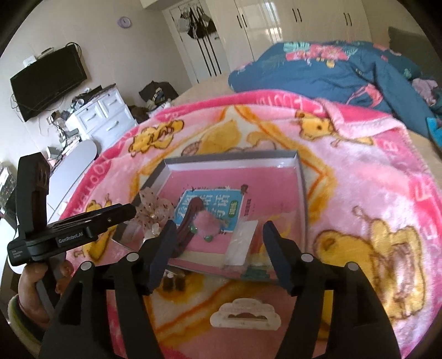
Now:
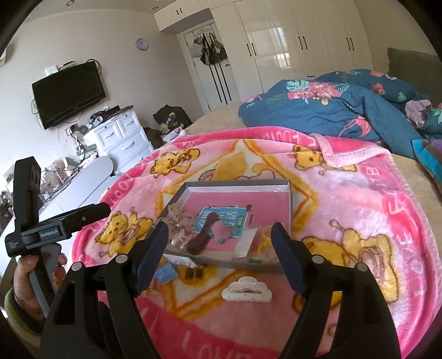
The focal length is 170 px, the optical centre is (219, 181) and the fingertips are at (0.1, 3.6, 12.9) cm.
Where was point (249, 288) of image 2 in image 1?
[248, 313]
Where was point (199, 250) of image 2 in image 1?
[178, 251]
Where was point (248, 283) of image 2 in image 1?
[247, 306]
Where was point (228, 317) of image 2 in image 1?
[221, 344]
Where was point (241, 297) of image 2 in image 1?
[237, 325]
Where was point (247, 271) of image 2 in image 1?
[245, 283]
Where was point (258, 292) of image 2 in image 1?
[262, 318]
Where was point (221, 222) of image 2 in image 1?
[207, 212]
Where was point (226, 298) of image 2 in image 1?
[217, 326]
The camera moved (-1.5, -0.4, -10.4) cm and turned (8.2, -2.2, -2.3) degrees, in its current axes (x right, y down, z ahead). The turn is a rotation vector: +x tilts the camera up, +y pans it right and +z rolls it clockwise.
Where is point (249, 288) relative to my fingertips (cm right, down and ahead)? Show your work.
Match in image 1: (248, 313)
Lens distortion: too large to triangulate
Estimated depth ≈ 22.1 cm
Right of the camera ≈ 4.6 cm
Down from the camera ≈ 16.6 cm
From the fingertips = (right, down, depth) − fingertips = (4.6, 16.6, 22.1) − (0.1, 3.6, 12.9) = (4.5, 13.0, 9.2) cm
Between the fingers? no
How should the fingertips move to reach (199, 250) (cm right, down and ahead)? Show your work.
Match in image 1: (178, 251)
Lens distortion: small
Corrected for the turn = (178, 251) rotated by (-8.2, 2.2, 2.3) degrees = (179, 279)
Shift in y = 279 − 250 = 29 px
Pixels from centre = 279 − 181 = 98 px
Depth = (focal length × move down − pixels from centre × move ahead) / shift = (170 × (-0.4) − 98 × (-10.4)) / 29 = (-68 − (-1019.2)) / 29 = 951.2 / 29 = 32.8 cm
Right of the camera ≈ -4.3 cm
Down from the camera ≈ 14.1 cm
From the fingertips = (right, down, depth) − fingertips = (-4.3, 14.1, 32.8) − (0.1, 3.6, 12.9) = (-4.4, 10.5, 19.9) cm
Between the fingers? no
